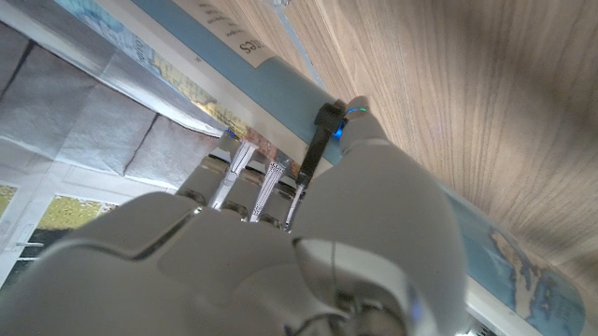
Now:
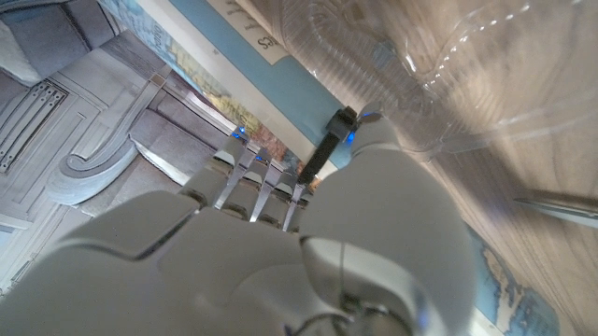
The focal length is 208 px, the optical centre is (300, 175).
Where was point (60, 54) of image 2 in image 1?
out of view
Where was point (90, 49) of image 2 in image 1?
out of view
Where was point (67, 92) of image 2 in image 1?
out of view
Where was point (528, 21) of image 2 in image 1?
out of view
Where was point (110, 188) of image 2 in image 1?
out of view
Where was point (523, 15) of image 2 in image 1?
out of view
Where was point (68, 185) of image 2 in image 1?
out of view
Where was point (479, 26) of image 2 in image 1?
out of view
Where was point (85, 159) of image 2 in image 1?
out of view
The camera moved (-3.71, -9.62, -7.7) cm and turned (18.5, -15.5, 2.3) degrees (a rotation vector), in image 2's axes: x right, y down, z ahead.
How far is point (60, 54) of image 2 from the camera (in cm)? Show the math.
Same point in image 1: out of view, so can't triangulate
Depth: about 41.7 cm
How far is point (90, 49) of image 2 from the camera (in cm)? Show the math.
Same point in image 1: out of view, so can't triangulate
Depth: about 44.6 cm
